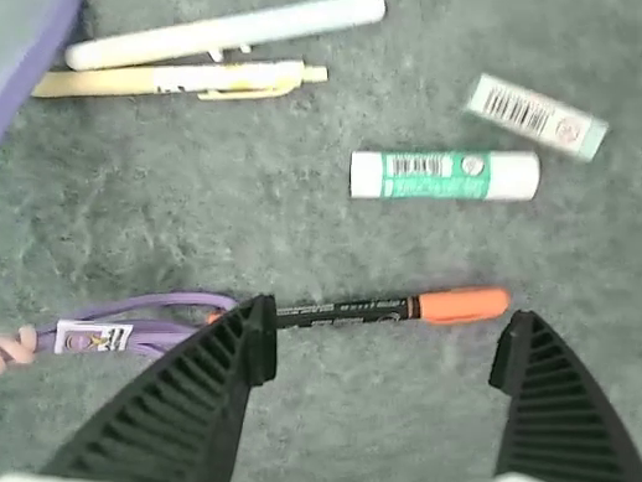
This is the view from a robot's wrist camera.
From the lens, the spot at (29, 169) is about 0.262 m away.
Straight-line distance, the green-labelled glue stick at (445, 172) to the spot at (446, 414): 0.120 m.
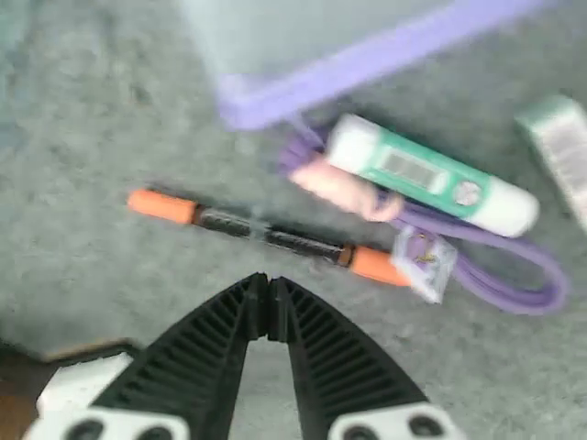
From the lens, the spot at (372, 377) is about 0.087 m away.
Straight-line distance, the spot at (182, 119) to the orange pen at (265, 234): 0.058 m.
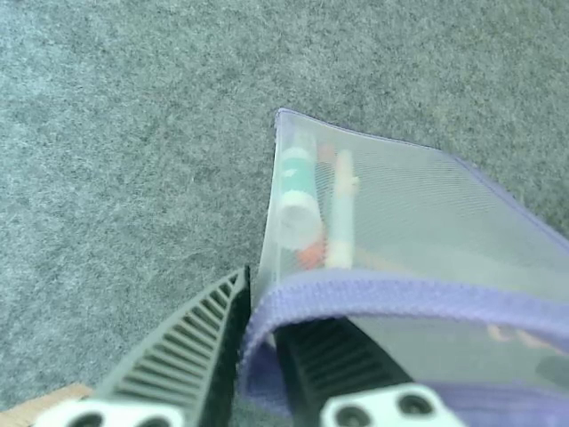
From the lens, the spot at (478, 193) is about 0.305 m away.
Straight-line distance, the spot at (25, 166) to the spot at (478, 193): 0.306 m.
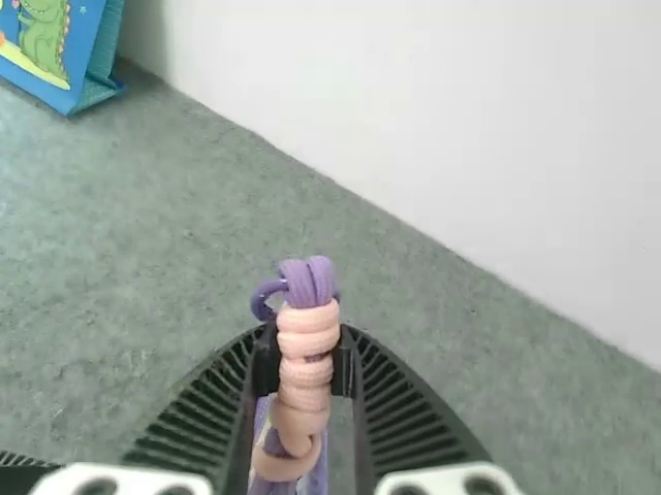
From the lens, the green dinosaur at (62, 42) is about 0.489 m away.
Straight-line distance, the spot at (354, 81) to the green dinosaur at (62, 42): 0.311 m.
